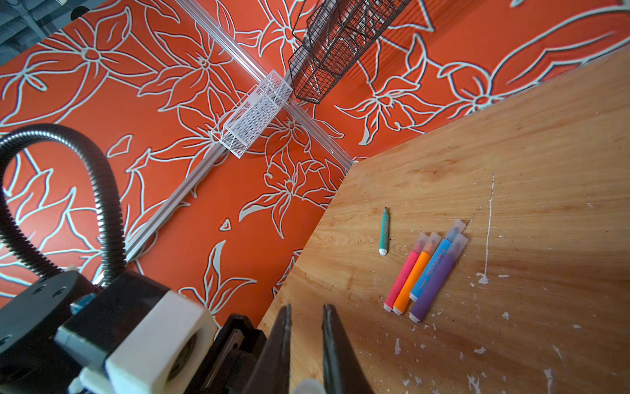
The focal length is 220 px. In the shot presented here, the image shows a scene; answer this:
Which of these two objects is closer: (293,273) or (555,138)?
(555,138)

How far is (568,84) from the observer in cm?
34.8

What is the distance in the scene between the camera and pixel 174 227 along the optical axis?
668 millimetres

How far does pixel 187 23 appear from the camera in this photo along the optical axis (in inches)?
30.21

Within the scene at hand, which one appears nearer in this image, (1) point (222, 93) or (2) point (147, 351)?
(2) point (147, 351)

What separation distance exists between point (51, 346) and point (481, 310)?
1.236ft

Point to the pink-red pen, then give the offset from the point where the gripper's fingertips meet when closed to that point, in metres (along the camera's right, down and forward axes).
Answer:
(404,277), offset (0.156, 0.080, 0.257)

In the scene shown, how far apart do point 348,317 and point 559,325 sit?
0.914 feet

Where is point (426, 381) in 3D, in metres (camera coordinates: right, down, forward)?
(0.137, 0.205, 0.254)

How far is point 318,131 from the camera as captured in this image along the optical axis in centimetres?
89.8

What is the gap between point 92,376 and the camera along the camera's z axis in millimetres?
94

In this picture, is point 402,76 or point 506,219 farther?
point 402,76

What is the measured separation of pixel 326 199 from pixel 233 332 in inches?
29.49

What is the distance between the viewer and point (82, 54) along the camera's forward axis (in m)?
0.634

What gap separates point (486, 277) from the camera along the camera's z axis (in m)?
0.272

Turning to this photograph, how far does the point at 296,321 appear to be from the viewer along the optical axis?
533mm

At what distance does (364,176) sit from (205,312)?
2.278 feet

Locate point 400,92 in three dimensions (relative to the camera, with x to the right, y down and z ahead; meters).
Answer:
(0.250, -0.247, 0.592)
